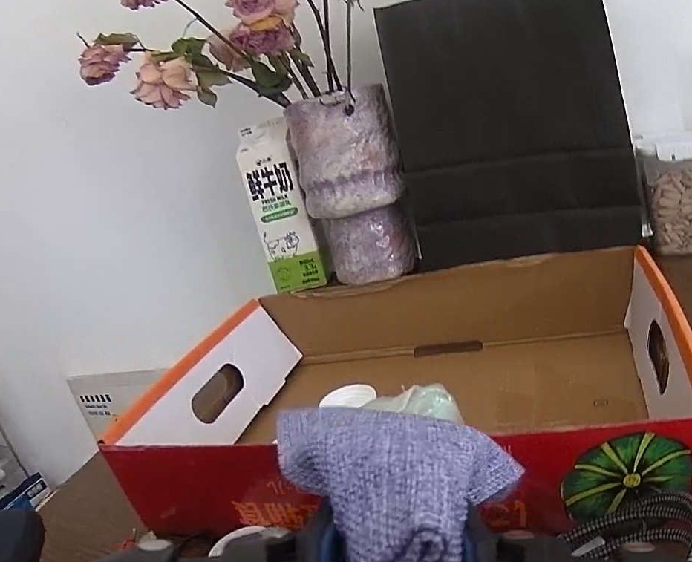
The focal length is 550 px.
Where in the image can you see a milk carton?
(277,214)

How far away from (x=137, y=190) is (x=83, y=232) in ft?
0.636

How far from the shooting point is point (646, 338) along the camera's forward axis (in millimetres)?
324

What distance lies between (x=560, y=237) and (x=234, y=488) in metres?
0.451

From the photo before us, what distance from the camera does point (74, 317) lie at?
45.28 inches

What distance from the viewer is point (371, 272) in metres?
0.691

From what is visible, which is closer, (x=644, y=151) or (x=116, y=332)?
(x=644, y=151)

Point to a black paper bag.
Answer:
(514,125)

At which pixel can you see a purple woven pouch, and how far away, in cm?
[396, 474], 11.3 cm

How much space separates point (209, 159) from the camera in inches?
33.98

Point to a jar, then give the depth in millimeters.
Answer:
[689, 203], 504 millimeters

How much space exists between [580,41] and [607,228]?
0.666ft

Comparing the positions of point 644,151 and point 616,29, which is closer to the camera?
point 644,151

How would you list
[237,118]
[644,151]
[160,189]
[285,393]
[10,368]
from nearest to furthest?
[285,393]
[644,151]
[237,118]
[160,189]
[10,368]

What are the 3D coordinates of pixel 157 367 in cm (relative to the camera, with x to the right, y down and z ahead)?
(-39.2, 16.7, 109.0)

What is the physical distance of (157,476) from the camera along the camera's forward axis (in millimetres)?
286

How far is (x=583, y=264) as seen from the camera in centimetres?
39.3

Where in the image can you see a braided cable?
(641, 519)

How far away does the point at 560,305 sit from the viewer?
0.410 meters

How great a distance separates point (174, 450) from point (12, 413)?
155.6 centimetres

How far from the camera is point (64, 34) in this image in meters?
0.885

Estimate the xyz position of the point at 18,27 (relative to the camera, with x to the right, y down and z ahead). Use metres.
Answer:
(-0.684, -0.561, 0.921)
